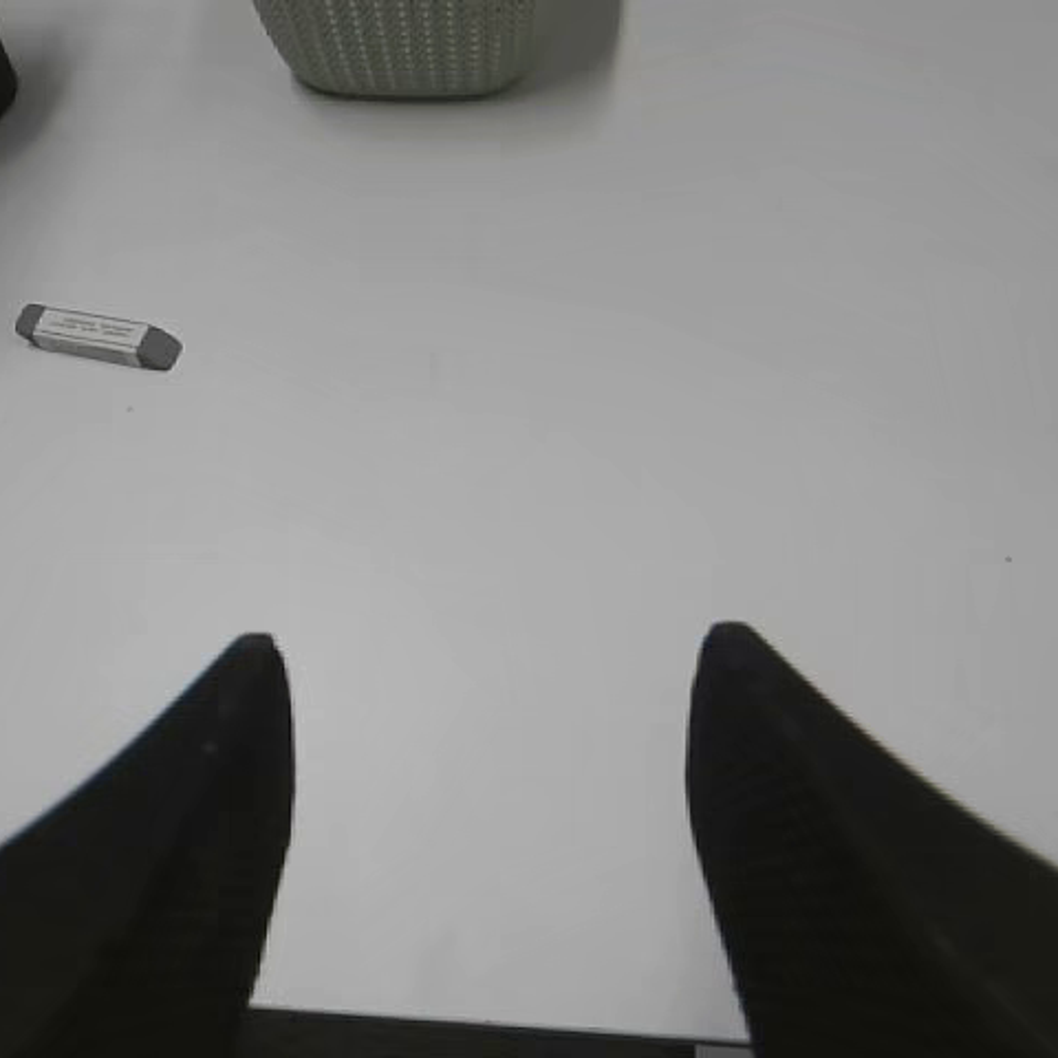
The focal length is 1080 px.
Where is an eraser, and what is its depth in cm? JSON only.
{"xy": [91, 336], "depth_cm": 44.1}
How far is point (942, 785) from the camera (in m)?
0.345
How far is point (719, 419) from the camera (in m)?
0.419
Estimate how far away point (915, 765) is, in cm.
34.8
